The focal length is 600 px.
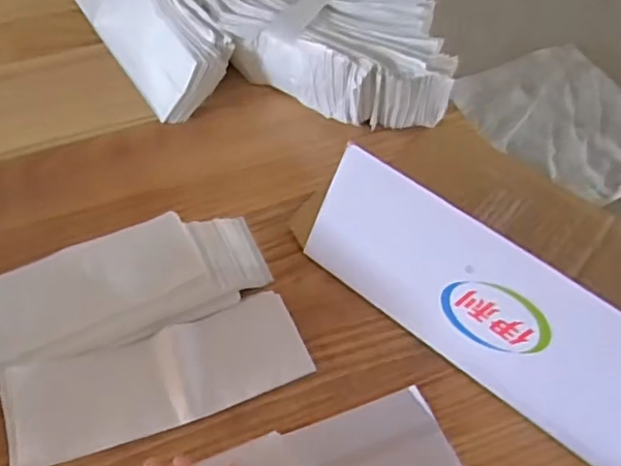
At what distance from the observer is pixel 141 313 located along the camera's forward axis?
0.508 m

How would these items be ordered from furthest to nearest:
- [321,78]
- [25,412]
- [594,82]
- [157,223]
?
[594,82] > [321,78] > [157,223] > [25,412]

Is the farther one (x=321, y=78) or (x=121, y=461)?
(x=321, y=78)

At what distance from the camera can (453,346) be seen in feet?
1.719

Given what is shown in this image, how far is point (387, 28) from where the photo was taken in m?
0.640

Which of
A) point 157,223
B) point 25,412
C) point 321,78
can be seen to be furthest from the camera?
point 321,78

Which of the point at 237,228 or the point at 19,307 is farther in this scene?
the point at 237,228

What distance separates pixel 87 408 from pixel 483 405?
0.330m

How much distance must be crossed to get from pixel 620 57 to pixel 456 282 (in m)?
1.604

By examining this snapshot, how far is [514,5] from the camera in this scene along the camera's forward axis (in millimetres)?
1927

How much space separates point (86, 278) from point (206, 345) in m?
0.124

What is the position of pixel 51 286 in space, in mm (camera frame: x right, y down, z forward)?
(-229, 47, 503)

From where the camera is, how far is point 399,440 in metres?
0.490

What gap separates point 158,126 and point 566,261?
0.439 m

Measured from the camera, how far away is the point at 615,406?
46.0 cm

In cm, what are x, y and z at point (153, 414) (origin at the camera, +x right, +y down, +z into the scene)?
(-12.9, 15.0, 47.6)

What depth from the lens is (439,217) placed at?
0.472m

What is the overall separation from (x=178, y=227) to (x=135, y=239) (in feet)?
0.132

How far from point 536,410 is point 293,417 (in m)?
0.196

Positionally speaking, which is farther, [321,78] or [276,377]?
[321,78]

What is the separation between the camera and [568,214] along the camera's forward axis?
2.062 ft

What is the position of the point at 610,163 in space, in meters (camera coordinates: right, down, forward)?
(0.636, -0.147, 1.370)

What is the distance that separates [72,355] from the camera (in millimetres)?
484
